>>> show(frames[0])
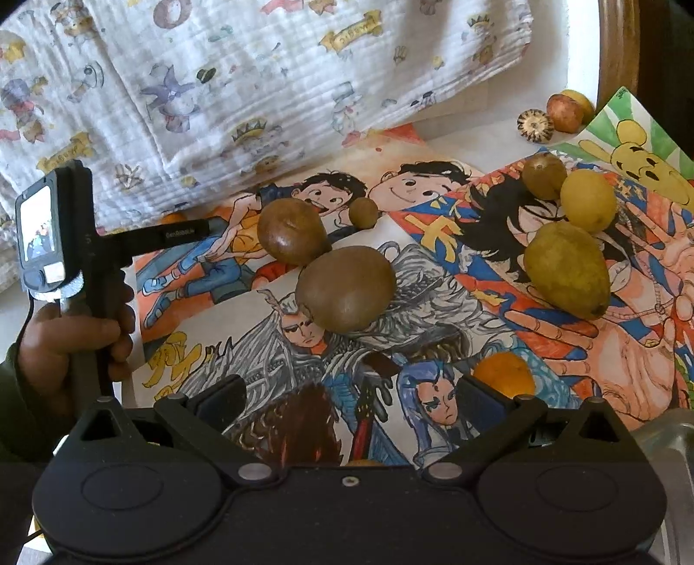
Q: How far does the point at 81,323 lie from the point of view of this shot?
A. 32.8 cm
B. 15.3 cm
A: B
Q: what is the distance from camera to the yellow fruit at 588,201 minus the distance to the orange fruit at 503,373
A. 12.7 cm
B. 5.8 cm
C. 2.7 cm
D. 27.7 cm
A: B
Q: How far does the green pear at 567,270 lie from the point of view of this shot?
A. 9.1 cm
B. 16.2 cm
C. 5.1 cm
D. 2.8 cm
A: B
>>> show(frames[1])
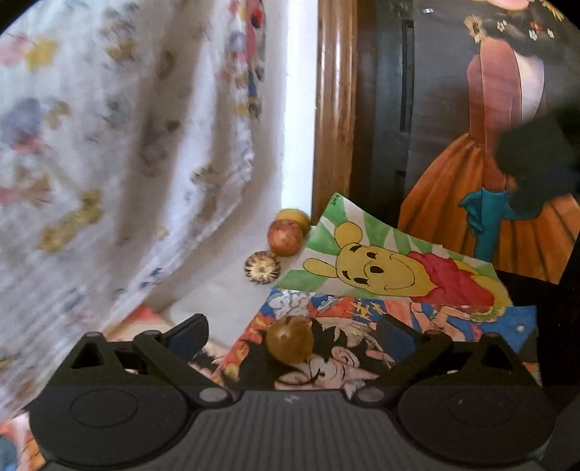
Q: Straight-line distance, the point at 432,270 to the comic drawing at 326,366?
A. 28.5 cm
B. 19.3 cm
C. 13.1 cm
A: A
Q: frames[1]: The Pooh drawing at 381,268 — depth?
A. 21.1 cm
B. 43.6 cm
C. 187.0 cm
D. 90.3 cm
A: B
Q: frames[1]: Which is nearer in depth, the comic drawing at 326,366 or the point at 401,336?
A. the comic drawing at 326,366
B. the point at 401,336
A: B
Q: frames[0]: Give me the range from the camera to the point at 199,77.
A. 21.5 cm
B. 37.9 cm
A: A
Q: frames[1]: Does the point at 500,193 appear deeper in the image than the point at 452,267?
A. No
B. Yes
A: B
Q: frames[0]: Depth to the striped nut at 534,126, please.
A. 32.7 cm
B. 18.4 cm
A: A
